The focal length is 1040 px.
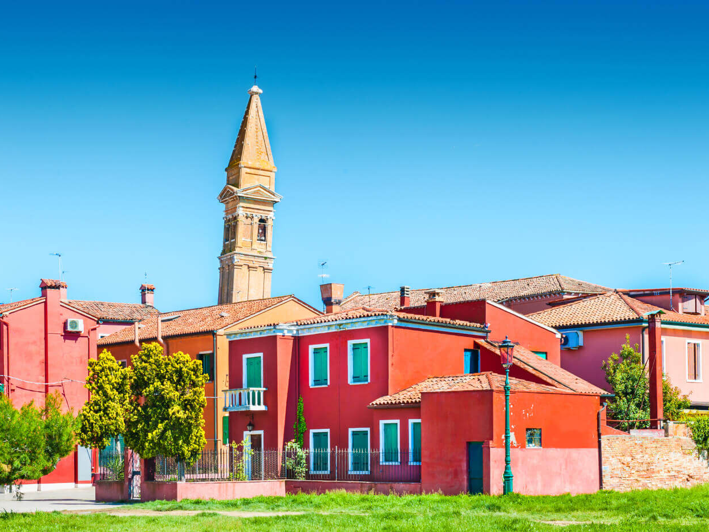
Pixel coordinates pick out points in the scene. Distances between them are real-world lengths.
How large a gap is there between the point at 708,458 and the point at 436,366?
1046cm

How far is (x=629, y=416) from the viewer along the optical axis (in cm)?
4097

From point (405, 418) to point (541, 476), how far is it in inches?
199

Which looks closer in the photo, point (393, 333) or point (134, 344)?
point (393, 333)

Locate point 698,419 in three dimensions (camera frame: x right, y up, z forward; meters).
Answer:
(12.68, -5.67, 38.46)

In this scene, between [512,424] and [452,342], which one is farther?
[452,342]

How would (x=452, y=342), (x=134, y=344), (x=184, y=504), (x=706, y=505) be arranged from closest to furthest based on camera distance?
(x=706, y=505), (x=184, y=504), (x=452, y=342), (x=134, y=344)

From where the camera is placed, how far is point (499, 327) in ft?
136

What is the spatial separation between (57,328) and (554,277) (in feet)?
87.0

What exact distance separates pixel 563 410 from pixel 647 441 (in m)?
4.04

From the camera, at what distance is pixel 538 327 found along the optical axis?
4315 cm

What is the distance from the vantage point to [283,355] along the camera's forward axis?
4007 cm

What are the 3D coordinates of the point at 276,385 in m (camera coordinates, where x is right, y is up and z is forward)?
(-2.97, -4.57, 39.72)

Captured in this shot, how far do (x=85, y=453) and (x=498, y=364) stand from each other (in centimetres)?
1962

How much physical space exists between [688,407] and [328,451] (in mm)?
16099

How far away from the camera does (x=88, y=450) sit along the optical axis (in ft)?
153

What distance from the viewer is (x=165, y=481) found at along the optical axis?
35273mm

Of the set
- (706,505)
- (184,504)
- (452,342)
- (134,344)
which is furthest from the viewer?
(134,344)

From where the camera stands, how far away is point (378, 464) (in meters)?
35.7

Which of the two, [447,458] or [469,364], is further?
[469,364]

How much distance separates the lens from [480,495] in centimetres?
3076

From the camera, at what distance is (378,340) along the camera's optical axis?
123 feet

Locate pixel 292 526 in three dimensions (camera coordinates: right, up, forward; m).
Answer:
(-1.49, -6.27, 25.08)
